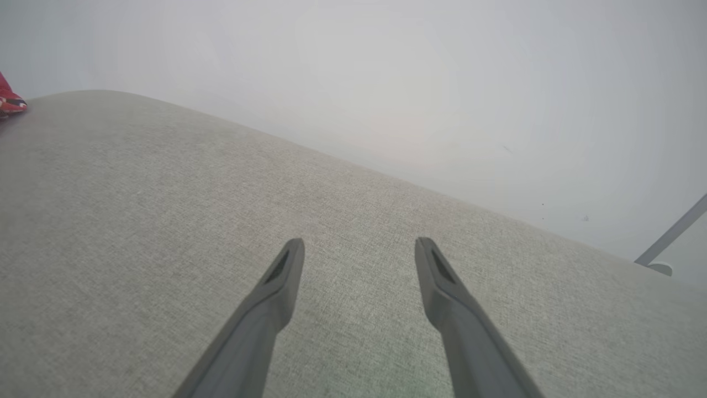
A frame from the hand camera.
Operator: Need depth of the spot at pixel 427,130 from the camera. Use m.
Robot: around 0.431 m
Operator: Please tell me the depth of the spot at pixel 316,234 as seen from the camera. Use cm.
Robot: around 21.3 cm
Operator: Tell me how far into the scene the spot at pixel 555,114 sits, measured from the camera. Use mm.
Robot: around 357 mm
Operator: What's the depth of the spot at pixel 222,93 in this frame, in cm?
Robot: around 53.7 cm
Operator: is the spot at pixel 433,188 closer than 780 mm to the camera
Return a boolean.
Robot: true
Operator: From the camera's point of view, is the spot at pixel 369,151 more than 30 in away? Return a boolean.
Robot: false
